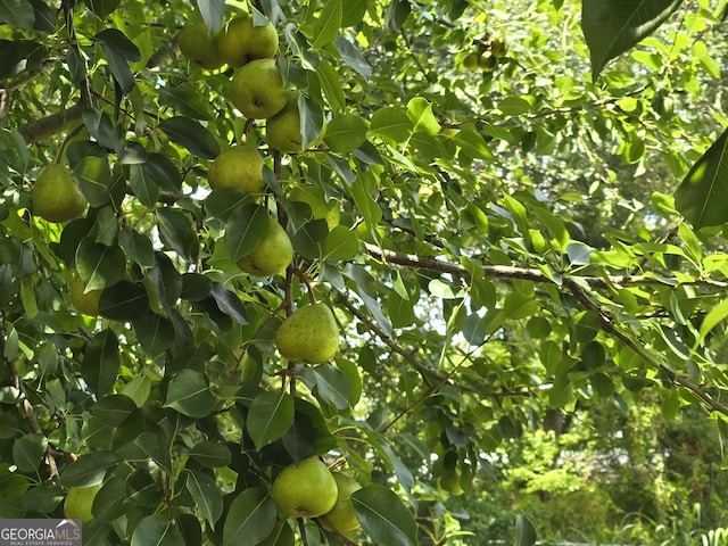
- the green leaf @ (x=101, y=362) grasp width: 0.043 meters
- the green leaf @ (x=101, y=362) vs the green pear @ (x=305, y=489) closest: the green pear
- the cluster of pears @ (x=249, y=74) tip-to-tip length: 0.165 meters
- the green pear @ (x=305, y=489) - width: 0.064 meters
